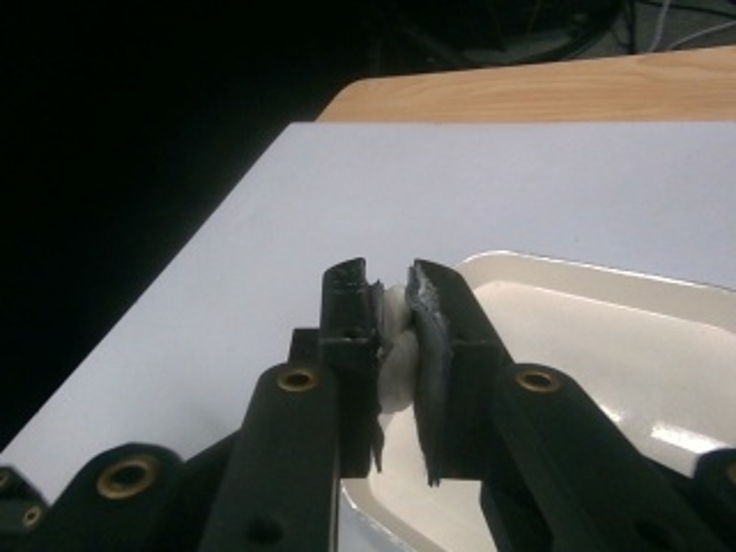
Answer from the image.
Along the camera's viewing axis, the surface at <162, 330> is 41 cm out.
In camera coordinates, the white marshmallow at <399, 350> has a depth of 10 cm.
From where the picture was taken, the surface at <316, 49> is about 119 cm away.
